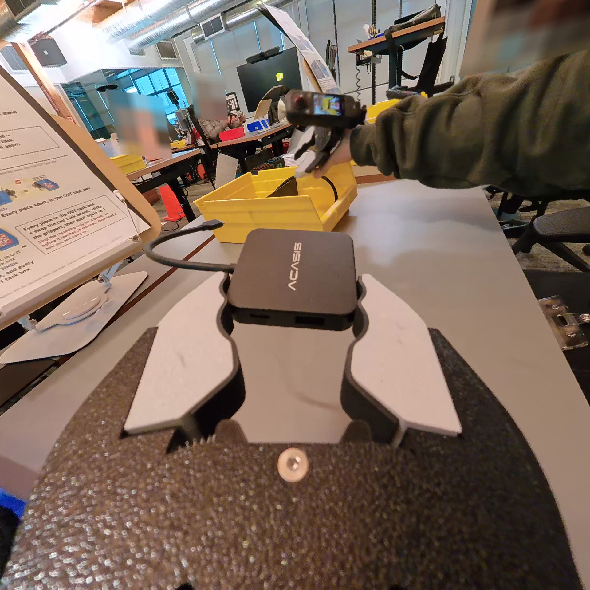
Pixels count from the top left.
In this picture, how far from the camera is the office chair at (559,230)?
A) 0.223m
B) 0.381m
B) 0.381m
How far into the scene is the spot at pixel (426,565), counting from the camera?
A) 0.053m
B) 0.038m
B) 0.038m
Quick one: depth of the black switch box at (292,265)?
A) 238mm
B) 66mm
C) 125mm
C) 125mm
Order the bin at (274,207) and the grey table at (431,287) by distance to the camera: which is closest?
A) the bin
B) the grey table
B) the grey table
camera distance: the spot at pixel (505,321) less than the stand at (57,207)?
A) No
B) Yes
B) Yes
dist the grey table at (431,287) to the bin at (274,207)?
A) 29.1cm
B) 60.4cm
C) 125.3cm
A) 29.1cm
